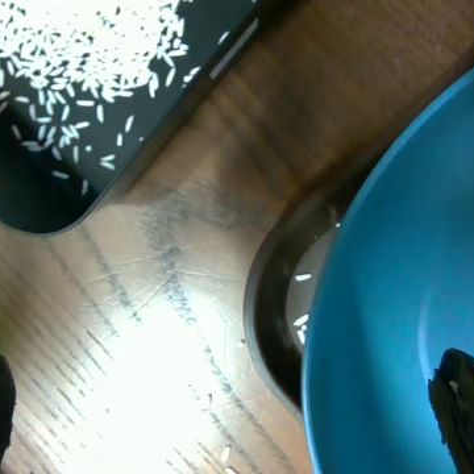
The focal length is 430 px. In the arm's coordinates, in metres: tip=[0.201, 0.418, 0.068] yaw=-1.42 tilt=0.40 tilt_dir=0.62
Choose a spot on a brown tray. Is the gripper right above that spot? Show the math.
Brown tray: pixel (262, 310)
Spot straight below the gripper: (249, 316)
Error right in the image ≈ 0.004 m
Error up in the image ≈ 0.002 m
Image right, in the arm's axes = (cos(yaw), sin(yaw)) = (cos(-1.42), sin(-1.42)) = (0.150, -0.989)
Image up, in the arm's axes = (-sin(yaw), cos(yaw)) = (0.989, 0.150)
Move = error right × image right + error up × image up = 0.004 × (0.150, -0.989) + 0.002 × (0.989, 0.150) = (0.003, -0.004) m
Target = tip + move = (0.201, 0.418) + (0.003, -0.004) = (0.204, 0.414) m
Length of the move = √(0.003² + (-0.004)²) = 0.005 m
Lined up (within 0.02 m)? 0.005 < 0.02, so yes
